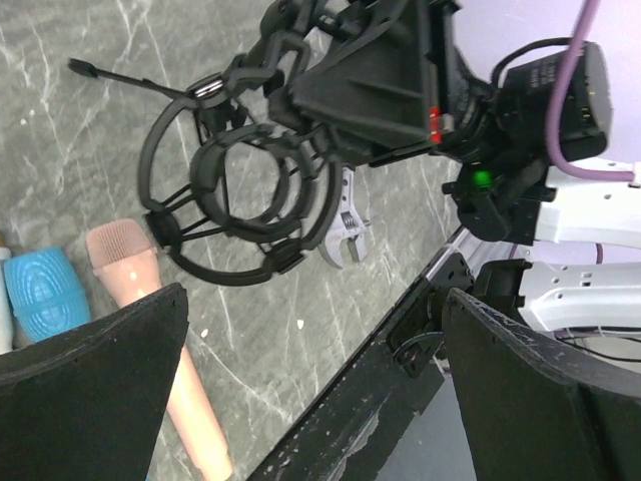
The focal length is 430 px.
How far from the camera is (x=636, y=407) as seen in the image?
5.5 cm

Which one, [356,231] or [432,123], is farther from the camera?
[356,231]

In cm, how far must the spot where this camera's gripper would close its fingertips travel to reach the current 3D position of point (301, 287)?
32.7

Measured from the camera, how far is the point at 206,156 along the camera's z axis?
0.588ft

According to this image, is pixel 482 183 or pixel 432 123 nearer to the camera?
pixel 432 123

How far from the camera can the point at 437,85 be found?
0.804ft

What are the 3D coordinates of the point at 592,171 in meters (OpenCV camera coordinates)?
(0.203, -0.051, 0.315)

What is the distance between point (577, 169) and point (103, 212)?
1.242 ft

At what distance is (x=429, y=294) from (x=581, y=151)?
0.327 m

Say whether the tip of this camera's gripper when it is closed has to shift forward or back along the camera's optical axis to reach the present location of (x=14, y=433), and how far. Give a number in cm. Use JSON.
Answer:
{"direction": "back", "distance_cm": 8.2}

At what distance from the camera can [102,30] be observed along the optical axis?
1.287 ft

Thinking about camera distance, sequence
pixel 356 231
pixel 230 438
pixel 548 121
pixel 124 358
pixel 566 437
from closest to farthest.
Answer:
1. pixel 566 437
2. pixel 124 358
3. pixel 548 121
4. pixel 230 438
5. pixel 356 231

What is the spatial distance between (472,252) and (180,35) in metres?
0.497

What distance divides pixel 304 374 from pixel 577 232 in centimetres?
29.2

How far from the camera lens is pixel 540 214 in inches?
13.03

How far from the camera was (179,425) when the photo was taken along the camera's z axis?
0.357m

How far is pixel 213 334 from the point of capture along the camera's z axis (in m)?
0.407

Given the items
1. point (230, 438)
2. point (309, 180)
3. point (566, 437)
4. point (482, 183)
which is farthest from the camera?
point (230, 438)

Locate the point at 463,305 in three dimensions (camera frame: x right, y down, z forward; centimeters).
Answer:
(4.2, 1.9, 12.6)

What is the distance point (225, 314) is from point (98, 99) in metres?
0.222

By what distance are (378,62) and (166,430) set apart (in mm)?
333

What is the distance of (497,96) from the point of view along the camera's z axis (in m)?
0.289

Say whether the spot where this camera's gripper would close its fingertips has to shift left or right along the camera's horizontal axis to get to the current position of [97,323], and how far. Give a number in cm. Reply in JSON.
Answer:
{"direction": "left", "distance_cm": 5.2}

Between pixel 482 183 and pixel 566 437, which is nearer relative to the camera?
pixel 566 437

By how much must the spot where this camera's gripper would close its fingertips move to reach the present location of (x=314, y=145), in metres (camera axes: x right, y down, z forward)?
(-0.001, -0.066, 0.068)

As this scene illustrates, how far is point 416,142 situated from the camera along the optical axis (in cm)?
23.4

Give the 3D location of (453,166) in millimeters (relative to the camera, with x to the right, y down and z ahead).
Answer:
(211, -117, 682)
